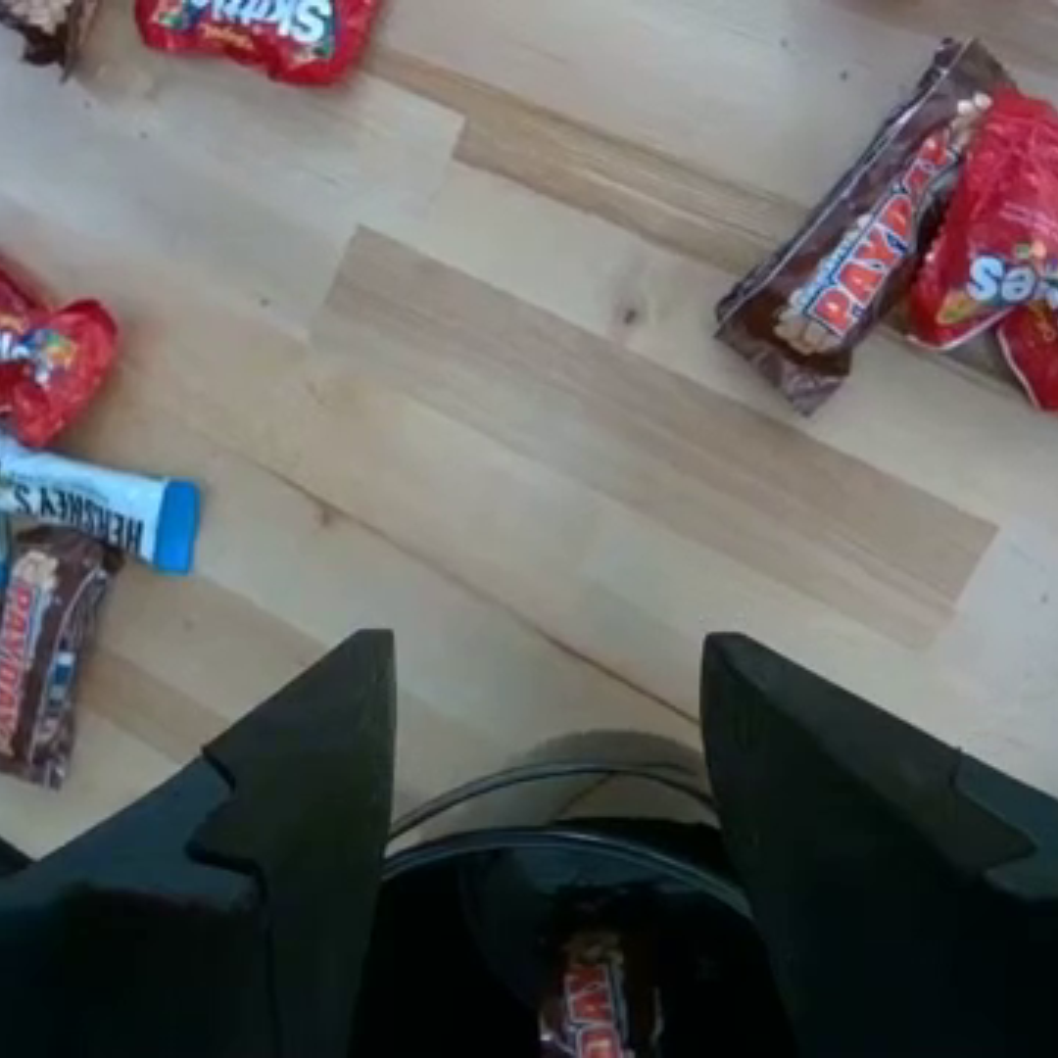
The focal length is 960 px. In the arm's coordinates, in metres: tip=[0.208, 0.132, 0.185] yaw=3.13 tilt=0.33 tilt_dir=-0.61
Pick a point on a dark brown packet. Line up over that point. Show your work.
Dark brown packet: pixel (13, 733)
Spot straight below the gripper: (692, 473)
Offset right in the picture ≈ -0.234 m
Offset up in the picture ≈ -0.098 m
Picture right, in the arm's axes = (cos(yaw), sin(yaw)) = (cos(3.13), sin(3.13)) = (-1.000, 0.012)
Picture up, in the arm's axes = (-sin(yaw), cos(yaw)) = (-0.012, -1.000)
Move = offset right × picture right + offset up × picture up = -0.234 × (-1.000, 0.012) + (-0.098) × (-0.012, -1.000) = (0.235, 0.095) m
Goal = tip + move = (0.208, 0.132) + (0.235, 0.095) = (0.443, 0.227) m
Distance to move = √(0.235² + 0.095²) = 0.253 m
Lined up already (within 0.02 m)? 0.253 ≥ 0.02, so no
